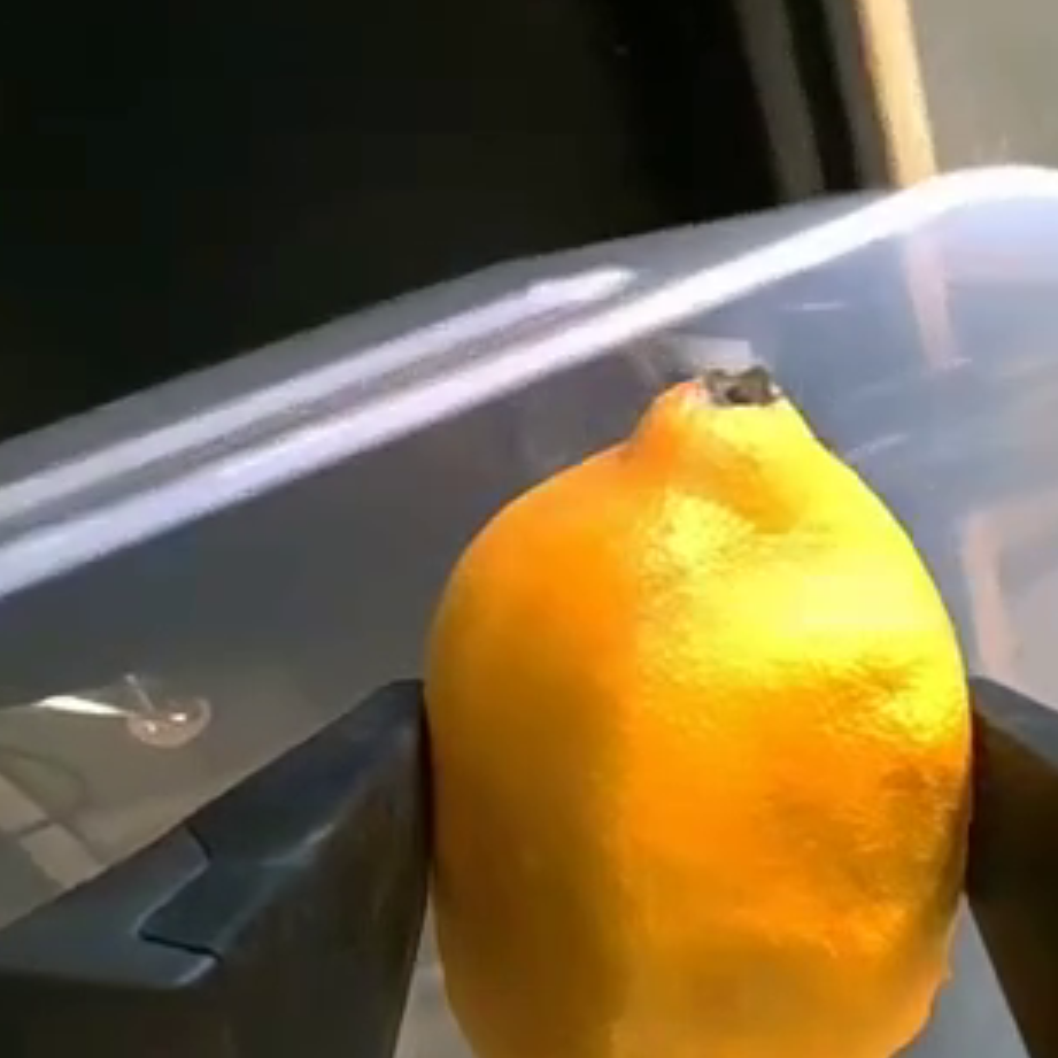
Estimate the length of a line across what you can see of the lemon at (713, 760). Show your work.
Actual size ≈ 4.4 cm
Opposite edges: (436, 774), (969, 749)
Size in pixels = √((969 − 436)² + (774 − 749)²) = 534 px
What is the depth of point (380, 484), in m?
0.146
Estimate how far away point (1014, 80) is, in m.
1.225
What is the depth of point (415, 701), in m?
0.097
